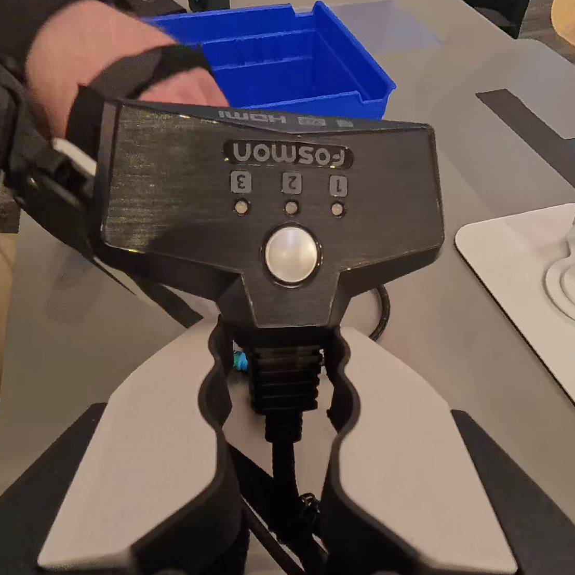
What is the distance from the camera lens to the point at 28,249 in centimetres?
40.6

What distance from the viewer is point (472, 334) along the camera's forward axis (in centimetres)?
34.6

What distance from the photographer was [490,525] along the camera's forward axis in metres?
0.062

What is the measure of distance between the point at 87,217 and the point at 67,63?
0.074 metres

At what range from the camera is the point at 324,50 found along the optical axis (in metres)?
0.533

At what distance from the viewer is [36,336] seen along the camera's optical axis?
1.102 feet

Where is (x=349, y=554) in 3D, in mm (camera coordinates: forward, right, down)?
(65, 11, 46)

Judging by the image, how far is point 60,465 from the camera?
0.231ft

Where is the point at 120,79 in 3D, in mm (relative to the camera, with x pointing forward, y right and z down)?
(212, -77, -92)

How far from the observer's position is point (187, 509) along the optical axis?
2.47 inches

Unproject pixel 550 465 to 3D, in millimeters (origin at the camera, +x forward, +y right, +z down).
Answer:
(270, 178, 123)

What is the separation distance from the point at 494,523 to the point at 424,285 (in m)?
0.335

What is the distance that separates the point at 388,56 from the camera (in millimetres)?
707

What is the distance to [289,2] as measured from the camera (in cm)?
86.6
